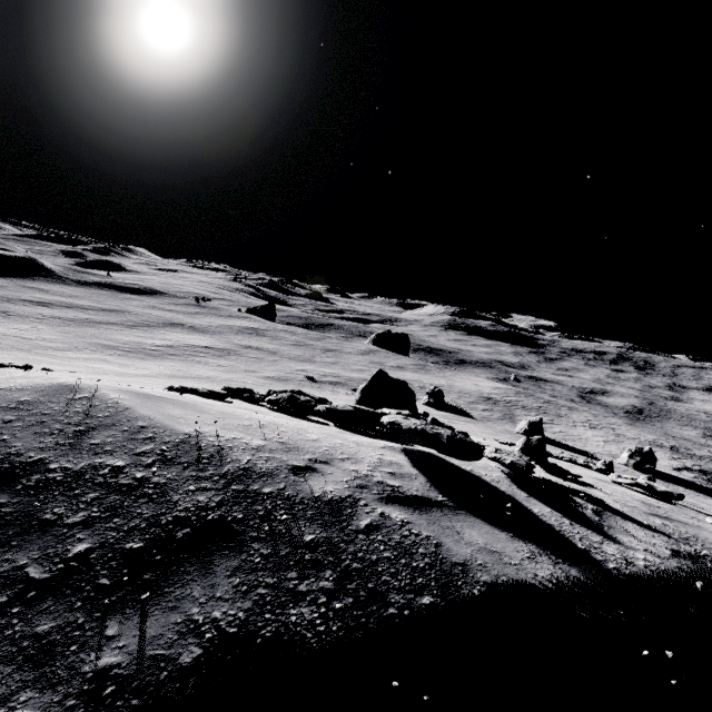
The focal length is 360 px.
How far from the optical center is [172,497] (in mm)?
3377

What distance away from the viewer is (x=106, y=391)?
505 centimetres

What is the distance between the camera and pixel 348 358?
7162cm

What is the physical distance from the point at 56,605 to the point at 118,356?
4291 cm

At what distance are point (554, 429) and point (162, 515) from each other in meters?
46.2

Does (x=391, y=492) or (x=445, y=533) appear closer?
(x=445, y=533)

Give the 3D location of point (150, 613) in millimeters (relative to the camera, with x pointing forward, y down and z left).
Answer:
(2406, 1741, 1387)

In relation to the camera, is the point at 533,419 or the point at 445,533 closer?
the point at 445,533

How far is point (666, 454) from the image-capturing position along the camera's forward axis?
3962 cm

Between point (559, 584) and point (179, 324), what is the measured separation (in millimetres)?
80724

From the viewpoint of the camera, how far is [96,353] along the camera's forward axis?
37844 mm

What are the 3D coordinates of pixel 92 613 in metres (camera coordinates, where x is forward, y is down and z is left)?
(2.35, 1.70, 1.74)

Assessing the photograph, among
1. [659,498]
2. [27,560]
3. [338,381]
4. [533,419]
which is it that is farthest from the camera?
[338,381]

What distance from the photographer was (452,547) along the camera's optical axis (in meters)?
3.35

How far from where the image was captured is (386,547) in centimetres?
323

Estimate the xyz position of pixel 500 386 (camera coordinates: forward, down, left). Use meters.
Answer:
(69.25, 5.95, -28.02)

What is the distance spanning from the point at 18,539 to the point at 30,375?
3.61 m

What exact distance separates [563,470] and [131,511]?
869cm

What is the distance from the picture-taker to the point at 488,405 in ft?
162

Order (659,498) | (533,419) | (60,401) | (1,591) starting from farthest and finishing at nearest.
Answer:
(533,419) > (659,498) > (60,401) > (1,591)

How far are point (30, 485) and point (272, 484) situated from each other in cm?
215

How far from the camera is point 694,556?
486 centimetres

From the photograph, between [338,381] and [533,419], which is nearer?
[533,419]
